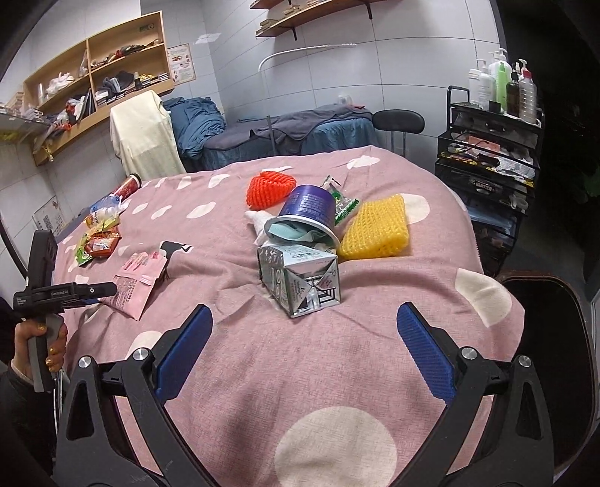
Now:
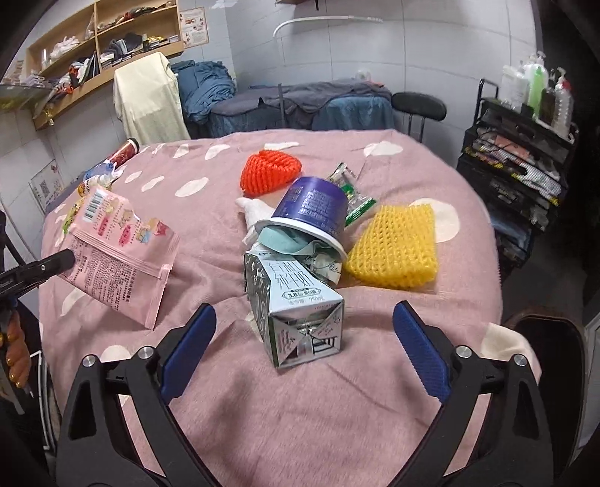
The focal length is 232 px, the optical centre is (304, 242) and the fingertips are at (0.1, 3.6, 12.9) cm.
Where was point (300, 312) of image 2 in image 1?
[306, 265]
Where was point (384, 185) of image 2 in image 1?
[365, 189]
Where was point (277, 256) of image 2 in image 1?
[284, 244]
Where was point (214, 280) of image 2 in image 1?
[234, 271]
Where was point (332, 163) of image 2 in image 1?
[321, 178]
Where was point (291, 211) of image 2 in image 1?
[292, 210]
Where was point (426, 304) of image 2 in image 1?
[403, 263]
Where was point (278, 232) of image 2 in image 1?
[283, 225]
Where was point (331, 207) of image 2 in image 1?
[322, 205]
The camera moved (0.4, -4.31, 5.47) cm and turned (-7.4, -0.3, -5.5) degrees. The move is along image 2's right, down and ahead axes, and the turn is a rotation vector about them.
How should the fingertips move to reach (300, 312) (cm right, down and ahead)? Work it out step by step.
Match in image 1: (306, 265)
Lens distortion: small
With the camera's turn undone = (306, 265) rotated by (7.4, 0.3, 5.5) degrees = (306, 235)
Shift in y = 235 - 312 = -77 px
Pixels from centre = 235 - 242 = -7 px
Depth = (focal length * move down - pixels from centre * move ahead) / shift = (232 * (-4.31) - (-7) * 5.47) / (-77) = (-999.92 - (-38.29)) / (-77) = -961.63 / (-77) = 12.5 cm
Right of the camera = (x - centre x) * depth / focal length = (300 - 304) * 12.5 / 232 = -0.2 cm
Down from the camera = (y - centre y) * depth / focal length = (312 - 242) * 12.5 / 232 = 3.8 cm
From the fingertips = (right, down, depth) - fingertips = (-0.2, 3.8, 12.5) - (0.1, 3.6, 12.9) = (-0.3, 0.2, -0.4) cm
Is that point where the fingertips would close? yes
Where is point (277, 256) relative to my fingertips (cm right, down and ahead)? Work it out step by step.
Match in image 1: (284, 244)
Lens distortion: small
With the camera's turn undone = (284, 244) rotated by (7.4, 0.3, 5.5) degrees = (286, 212)
Shift in y = 212 - 256 = -44 px
Pixels from centre = 212 - 242 = -30 px
Depth = (focal length * move down - pixels from centre * move ahead) / shift = (232 * (-4.31) - (-30) * 5.47) / (-44) = (-999.92 - (-164.1)) / (-44) = -835.82 / (-44) = 19.0 cm
Right of the camera = (x - centre x) * depth / focal length = (277 - 304) * 19.0 / 232 = -2.2 cm
Down from the camera = (y - centre y) * depth / focal length = (256 - 242) * 19.0 / 232 = 1.1 cm
From the fingertips = (right, down, depth) - fingertips = (-2.2, 1.1, 19.0) - (0.1, 3.6, 12.9) = (-2.3, -2.5, 6.1) cm
Is that point where the fingertips would close? no
